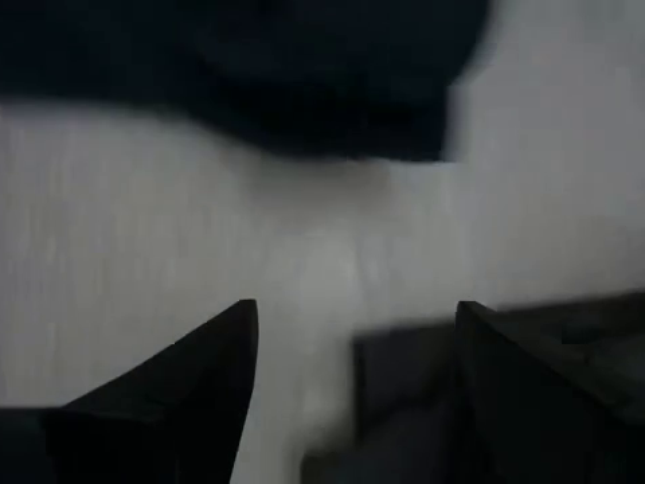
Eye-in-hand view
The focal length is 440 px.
**distance from camera to point <50, 288> (mm)?**
203 millimeters.

**What depth does the camera see point <437, 230> at (mm)?**
234 millimeters.

**For this image, determine the depth of point <273, 226>. Measure in mm.**
222 millimeters.

**From where the camera sits, does point <304, 398> lie nearer than point <622, 93>? Yes or no?**
Yes.

**What depth does the camera see point <429, 92> at (mm)?**
242 millimeters.

**For the log: distance between point <437, 230> and point <429, 92> (mm)?**
78 millimeters.

